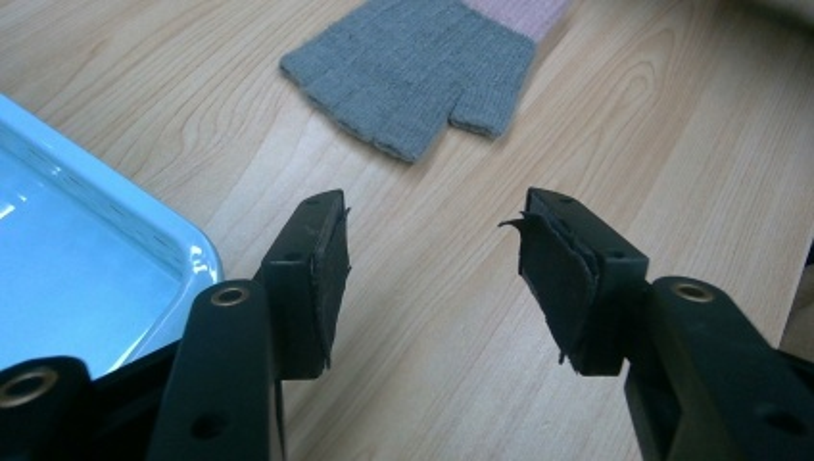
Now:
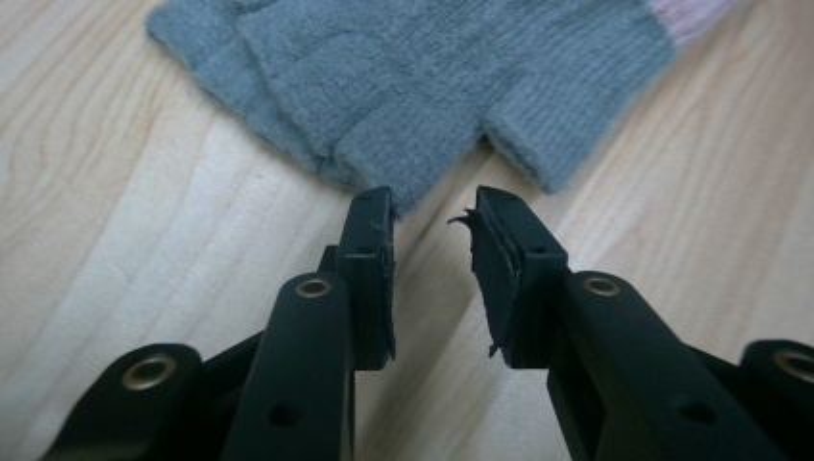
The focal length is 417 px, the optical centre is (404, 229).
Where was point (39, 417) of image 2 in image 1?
hidden
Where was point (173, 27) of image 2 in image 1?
[295, 64]
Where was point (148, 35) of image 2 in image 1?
[279, 67]
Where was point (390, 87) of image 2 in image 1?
[415, 103]
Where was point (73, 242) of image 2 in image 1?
[231, 172]
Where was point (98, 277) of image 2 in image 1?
[244, 191]
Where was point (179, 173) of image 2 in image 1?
[291, 141]
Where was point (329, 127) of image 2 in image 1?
[380, 121]
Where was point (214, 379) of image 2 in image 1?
on the gripper
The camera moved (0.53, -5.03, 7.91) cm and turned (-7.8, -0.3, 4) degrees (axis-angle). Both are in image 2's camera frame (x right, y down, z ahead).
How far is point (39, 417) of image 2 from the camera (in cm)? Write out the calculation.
In image 1: hidden, so can't triangulate
Depth ~ 9.6 cm
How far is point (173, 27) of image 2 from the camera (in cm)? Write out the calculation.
In image 1: (295, 64)
Lens distortion: small
Corrected for the turn = (295, 64) rotated by (7.8, 0.3, -4) degrees = (276, 3)
Disparity in x = 276 - 173 = 103 px
Pixels from centre = 276 - 404 = -128 px
Depth = (focal length * move right - pixels from centre * move ahead) / disparity = (417 * 0.53 - (-128) * 7.91) / 103 = (221.01 - (-1012.48)) / 103 = 1233.49 / 103 = 12.0 cm
